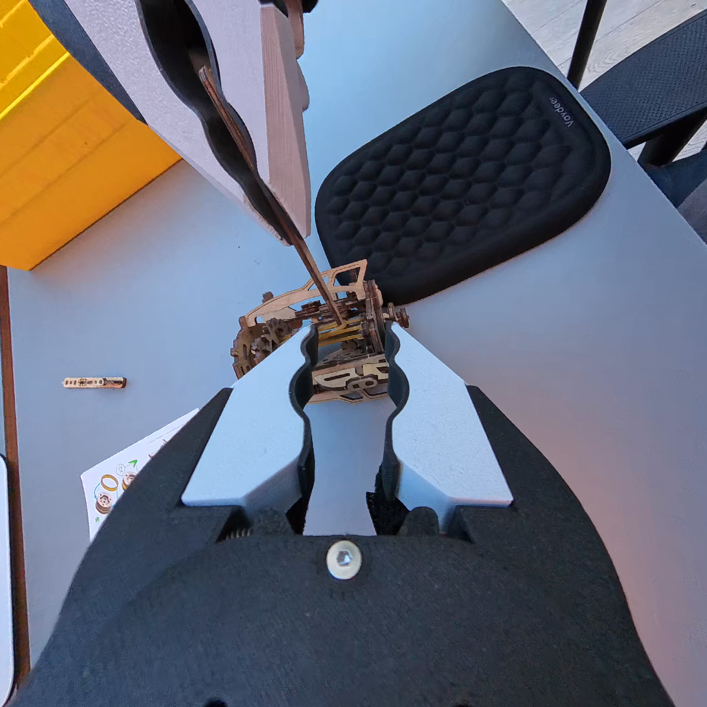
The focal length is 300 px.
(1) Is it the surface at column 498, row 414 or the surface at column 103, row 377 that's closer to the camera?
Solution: The surface at column 498, row 414.
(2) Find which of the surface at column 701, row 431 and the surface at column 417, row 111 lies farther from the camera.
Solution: the surface at column 417, row 111
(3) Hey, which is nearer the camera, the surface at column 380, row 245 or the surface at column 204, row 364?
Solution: The surface at column 380, row 245 is in front.
